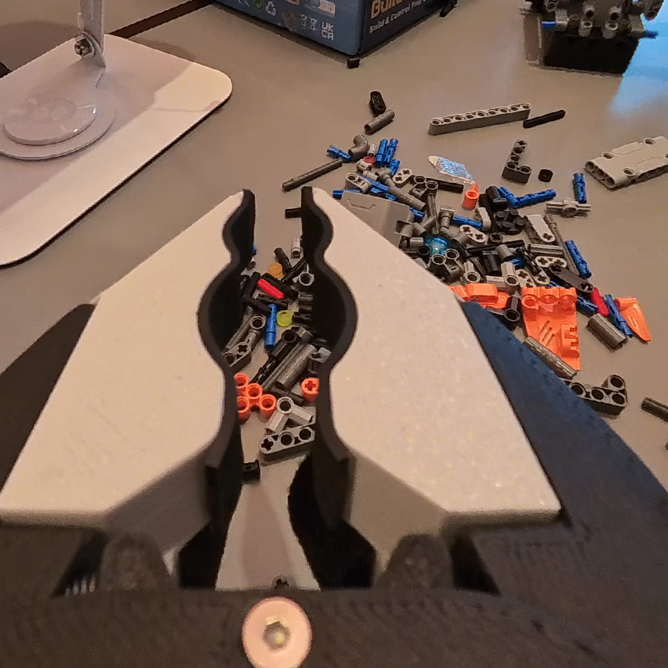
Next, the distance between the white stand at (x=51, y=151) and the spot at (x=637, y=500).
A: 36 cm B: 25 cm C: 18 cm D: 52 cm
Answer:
A
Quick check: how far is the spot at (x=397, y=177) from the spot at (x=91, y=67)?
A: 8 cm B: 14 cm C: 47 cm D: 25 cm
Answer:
D
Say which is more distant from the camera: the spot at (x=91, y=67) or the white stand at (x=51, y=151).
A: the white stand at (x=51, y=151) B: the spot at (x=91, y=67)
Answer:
B
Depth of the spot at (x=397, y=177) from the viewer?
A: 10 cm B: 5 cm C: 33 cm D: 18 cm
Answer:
C
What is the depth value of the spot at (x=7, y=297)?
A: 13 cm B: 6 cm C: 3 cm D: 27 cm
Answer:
D
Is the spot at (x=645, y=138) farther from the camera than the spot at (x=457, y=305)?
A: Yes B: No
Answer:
A
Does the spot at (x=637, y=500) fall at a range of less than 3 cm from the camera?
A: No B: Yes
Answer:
A
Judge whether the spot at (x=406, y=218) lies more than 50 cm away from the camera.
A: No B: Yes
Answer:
A
